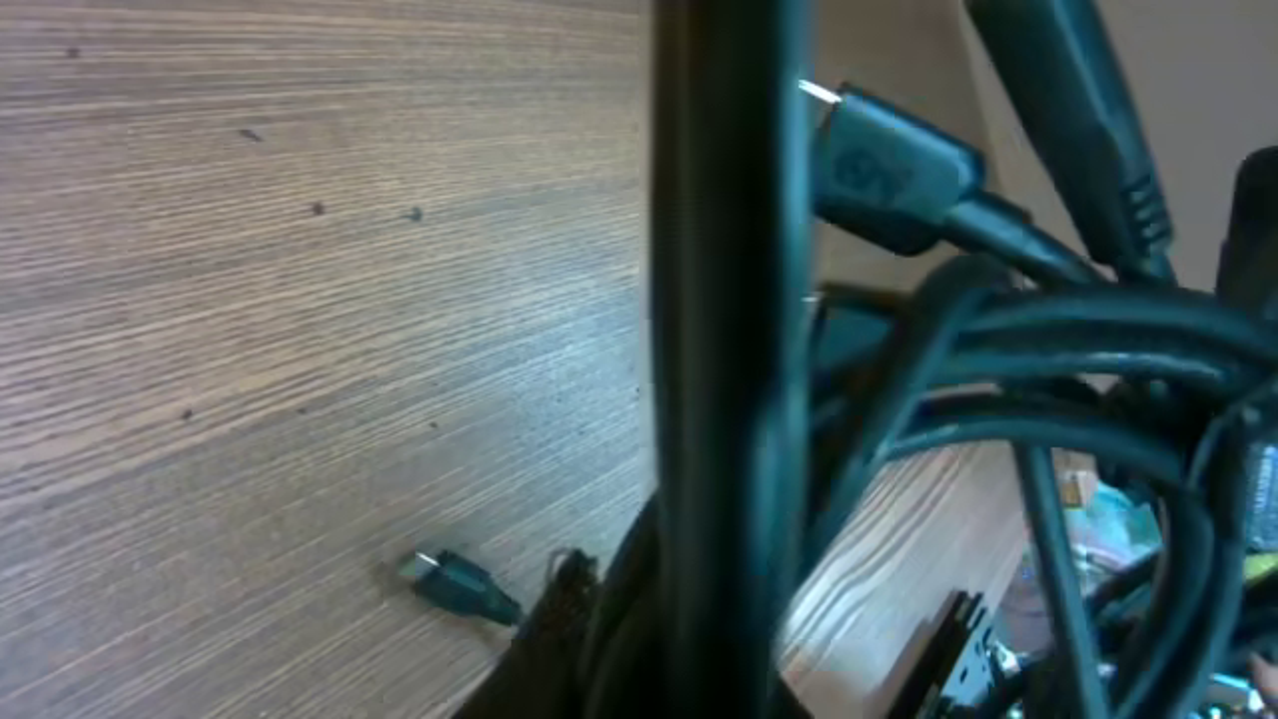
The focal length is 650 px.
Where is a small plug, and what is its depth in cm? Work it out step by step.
Position in the image: (454, 586)
Opposite edges: (451, 611), (475, 565)
Size in the image = √((475 − 451)² + (611 − 565)²) = 52 px
Physical size ≈ 1.9 cm
Distance from the camera = focal length × physical size ÷ size in the image = 650 × 1.9 ÷ 52 = 23.8 cm
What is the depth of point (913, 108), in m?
0.630
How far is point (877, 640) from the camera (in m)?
0.462
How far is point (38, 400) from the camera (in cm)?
18.2
